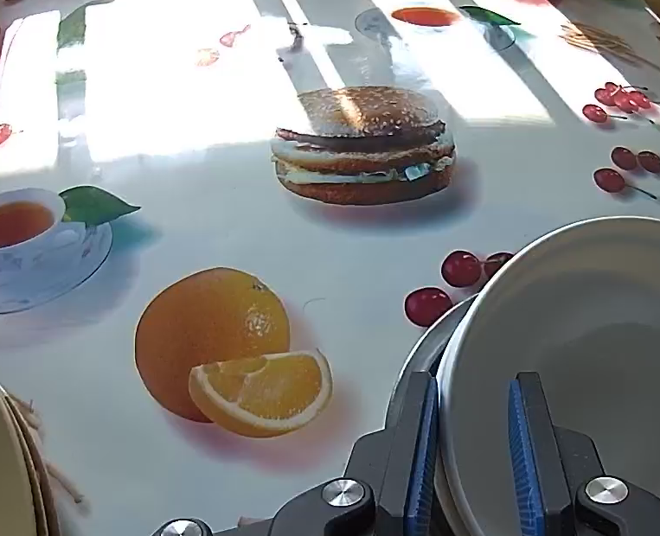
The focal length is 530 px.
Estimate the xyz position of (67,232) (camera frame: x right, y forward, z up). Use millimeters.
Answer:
(-126, 229, 15)

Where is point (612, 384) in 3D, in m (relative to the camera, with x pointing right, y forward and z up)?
(0.082, 0.138, -0.036)

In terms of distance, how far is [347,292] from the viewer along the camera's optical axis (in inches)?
8.78

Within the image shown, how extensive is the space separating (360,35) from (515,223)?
16.0 cm

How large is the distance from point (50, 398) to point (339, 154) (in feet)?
0.579

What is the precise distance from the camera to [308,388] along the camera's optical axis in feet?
0.662

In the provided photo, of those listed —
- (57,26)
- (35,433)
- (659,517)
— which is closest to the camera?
(659,517)

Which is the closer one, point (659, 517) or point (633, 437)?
point (659, 517)

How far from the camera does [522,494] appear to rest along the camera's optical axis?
0.080 m

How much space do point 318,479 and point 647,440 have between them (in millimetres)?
115

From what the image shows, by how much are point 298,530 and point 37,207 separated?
0.735 ft

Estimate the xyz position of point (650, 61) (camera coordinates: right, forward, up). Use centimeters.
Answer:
(24.3, 33.7, 16.5)

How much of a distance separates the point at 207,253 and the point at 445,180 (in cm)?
12.1

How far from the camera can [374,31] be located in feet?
1.039

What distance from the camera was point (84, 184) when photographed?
0.243m

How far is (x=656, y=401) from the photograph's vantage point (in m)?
0.136

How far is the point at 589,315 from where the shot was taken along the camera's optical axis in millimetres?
138

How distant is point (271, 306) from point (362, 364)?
0.144ft

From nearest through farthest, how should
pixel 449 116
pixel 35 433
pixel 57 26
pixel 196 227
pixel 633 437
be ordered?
1. pixel 633 437
2. pixel 35 433
3. pixel 196 227
4. pixel 449 116
5. pixel 57 26

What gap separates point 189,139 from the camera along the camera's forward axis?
26.0 centimetres

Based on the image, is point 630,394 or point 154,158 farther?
point 154,158

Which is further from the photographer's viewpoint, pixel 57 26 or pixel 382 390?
pixel 57 26

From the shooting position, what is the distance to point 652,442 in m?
0.134
